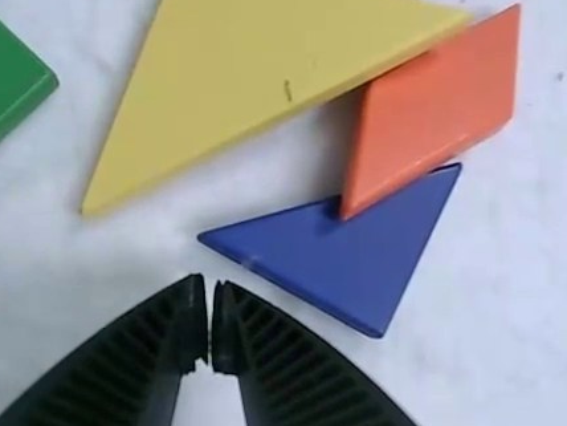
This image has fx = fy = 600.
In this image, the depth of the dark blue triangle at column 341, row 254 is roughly 0.142 m.
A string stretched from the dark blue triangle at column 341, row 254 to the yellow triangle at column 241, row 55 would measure 0.051 m.
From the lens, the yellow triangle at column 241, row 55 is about 0.138 m away.
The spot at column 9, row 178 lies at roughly 0.135 m from the camera.
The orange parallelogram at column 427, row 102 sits 0.146 m from the camera.
